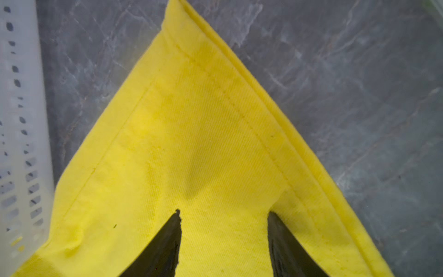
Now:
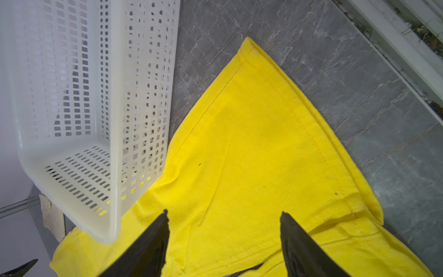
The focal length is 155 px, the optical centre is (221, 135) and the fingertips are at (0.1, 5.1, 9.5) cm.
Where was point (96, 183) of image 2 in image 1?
out of view
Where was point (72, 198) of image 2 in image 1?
out of view
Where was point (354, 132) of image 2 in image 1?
[377, 179]
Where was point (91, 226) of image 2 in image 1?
out of view
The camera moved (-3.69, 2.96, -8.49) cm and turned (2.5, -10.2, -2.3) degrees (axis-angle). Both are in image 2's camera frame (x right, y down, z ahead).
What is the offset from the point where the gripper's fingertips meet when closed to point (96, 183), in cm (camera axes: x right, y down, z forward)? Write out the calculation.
Same point in image 1: out of view, so can't triangulate
Estimated depth ≈ 23.8 cm
Right of the camera ≈ -19.2 cm
Down from the camera ≈ 6.8 cm
Offset = (right, down, depth) - fingertips = (-19.2, 6.8, 23.8) - (0.1, 5.1, 9.5) = (-19.3, 1.7, 14.3) cm
Between the fingers? no
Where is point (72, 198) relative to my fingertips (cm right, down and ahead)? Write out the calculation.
Same point in image 1: out of view, so can't triangulate
Estimated depth ≈ 21.3 cm
Right of the camera ≈ -20.6 cm
Down from the camera ≈ 8.0 cm
Offset = (right, down, depth) - fingertips = (-20.6, 8.0, 21.3) - (0.1, 5.1, 9.5) = (-20.7, 2.9, 11.8) cm
Between the fingers? no
